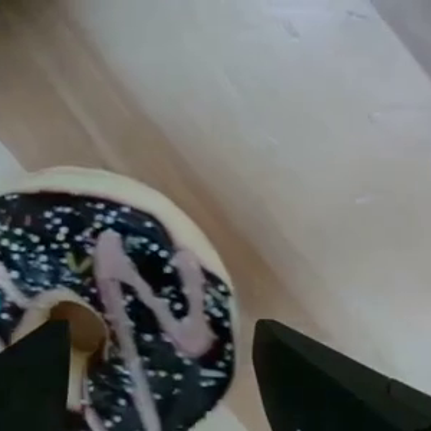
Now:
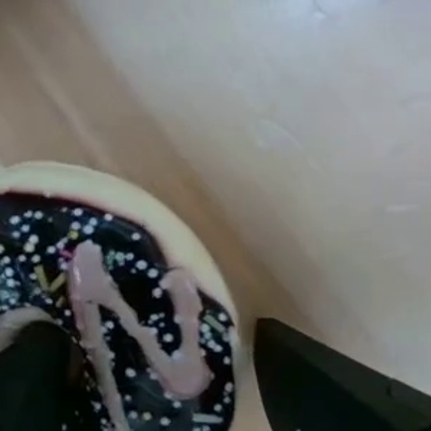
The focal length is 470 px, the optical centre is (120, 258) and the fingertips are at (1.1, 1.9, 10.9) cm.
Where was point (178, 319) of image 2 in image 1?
[185, 290]
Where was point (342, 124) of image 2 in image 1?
[315, 129]
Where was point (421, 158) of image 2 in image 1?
[381, 159]
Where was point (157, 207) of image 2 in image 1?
[162, 200]
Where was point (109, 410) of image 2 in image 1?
[130, 370]
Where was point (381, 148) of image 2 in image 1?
[347, 150]
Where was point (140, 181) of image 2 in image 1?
[146, 180]
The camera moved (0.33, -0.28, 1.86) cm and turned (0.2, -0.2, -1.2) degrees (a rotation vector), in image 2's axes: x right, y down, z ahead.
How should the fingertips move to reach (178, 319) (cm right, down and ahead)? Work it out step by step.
Match in image 1: (185, 290)
Lens distortion: small
With the camera's turn undone = (185, 290) rotated by (-0.2, 0.2, 1.2) degrees = (186, 293)
Parallax in y = 293 - 319 = -26 px
Pixels from centre = 293 - 258 = 35 px
Depth = (focal length × move down - pixels from centre × move ahead) / parallax = (470 × (-0.28) - 35 × 1.86) / (-26) = (-131.6 - 65.1) / (-26) = -196.7 / (-26) = 7.6 cm
Right of the camera = (x - centre x) × depth / focal length = (178 - 120) × 7.6 / 470 = 0.9 cm
Down from the camera = (y - centre y) × depth / focal length = (319 - 258) × 7.6 / 470 = 1.0 cm
Offset = (right, down, depth) - fingertips = (0.9, 1.0, 7.6) - (1.1, 1.9, 10.9) = (-0.2, -0.9, -3.3) cm
Between the fingers? no
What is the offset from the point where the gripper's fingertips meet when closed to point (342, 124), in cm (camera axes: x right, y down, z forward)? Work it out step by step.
Match in image 1: (315, 129)
Lens distortion: small
With the camera's turn undone = (315, 129) rotated by (-0.2, 0.2, 1.2) degrees = (319, 135)
Parallax in x = 319 - 342 = -23 px
Pixels from centre = 319 - 120 = 199 px
Depth = (focal length × move right - pixels from centre × move ahead) / parallax = (470 × 0.33 - 199 × 1.86) / (-23) = (155.1 - 370.14) / (-23) = -215.04 / (-23) = 9.3 cm
Right of the camera = (x - centre x) × depth / focal length = (342 - 120) × 9.3 / 470 = 4.4 cm
Down from the camera = (y - centre y) × depth / focal length = (124 - 258) × 9.3 / 470 = -2.7 cm
Offset = (right, down, depth) - fingertips = (4.4, -2.7, 9.3) - (1.1, 1.9, 10.9) = (3.3, -4.6, -1.6) cm
Between the fingers? no
